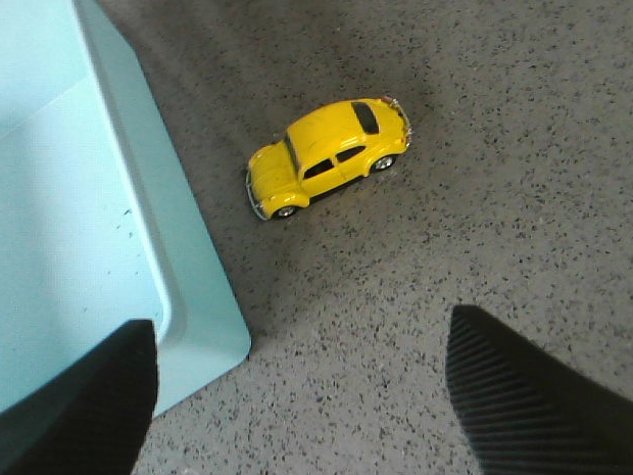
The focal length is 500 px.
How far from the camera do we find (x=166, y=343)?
0.695 ft

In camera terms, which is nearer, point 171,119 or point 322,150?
point 322,150

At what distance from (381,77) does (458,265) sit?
142mm

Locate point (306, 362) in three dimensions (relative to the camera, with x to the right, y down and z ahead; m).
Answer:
(-0.006, 0.071, 0.291)

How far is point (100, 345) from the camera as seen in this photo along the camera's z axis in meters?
0.094

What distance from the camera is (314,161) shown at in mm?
293

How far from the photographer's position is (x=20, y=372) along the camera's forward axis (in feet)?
1.164

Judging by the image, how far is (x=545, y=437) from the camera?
7.4cm

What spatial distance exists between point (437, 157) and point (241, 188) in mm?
134

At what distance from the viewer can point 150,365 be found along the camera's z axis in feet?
0.336

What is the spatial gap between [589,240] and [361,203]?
0.126m

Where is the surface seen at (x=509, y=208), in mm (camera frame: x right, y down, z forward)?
(108, -16, 281)

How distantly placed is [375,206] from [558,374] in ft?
0.768

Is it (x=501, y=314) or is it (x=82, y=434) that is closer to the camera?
(x=82, y=434)

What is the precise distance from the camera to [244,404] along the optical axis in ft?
0.969

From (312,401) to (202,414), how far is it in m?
0.069

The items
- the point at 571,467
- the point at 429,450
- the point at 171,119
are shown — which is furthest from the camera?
the point at 171,119

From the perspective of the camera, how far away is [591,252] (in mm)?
260

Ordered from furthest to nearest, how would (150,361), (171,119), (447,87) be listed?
(171,119), (447,87), (150,361)

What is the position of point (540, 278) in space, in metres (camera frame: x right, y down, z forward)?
(0.117, 0.021, 0.264)

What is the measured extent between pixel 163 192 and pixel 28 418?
0.740ft

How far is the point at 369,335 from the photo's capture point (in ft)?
0.932

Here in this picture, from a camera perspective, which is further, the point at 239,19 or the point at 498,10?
the point at 239,19
